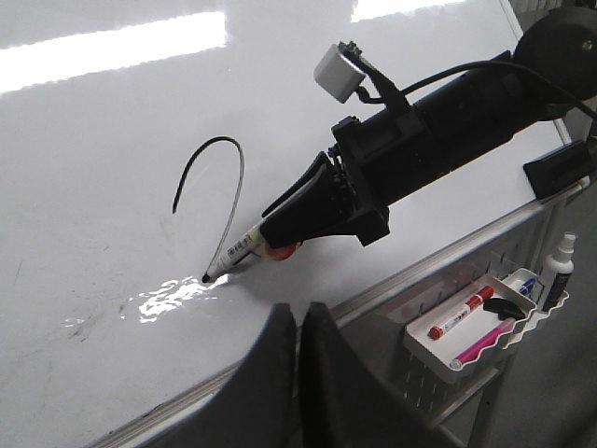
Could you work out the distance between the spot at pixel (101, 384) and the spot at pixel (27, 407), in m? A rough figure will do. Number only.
0.04

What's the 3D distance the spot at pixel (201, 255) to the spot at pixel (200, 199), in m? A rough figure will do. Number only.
0.05

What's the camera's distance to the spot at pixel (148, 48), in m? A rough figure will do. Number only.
0.38

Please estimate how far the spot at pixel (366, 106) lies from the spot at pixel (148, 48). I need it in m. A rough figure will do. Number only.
0.23

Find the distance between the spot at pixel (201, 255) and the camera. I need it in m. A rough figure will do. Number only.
0.37

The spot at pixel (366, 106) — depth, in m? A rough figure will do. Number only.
0.49

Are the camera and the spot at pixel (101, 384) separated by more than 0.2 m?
yes

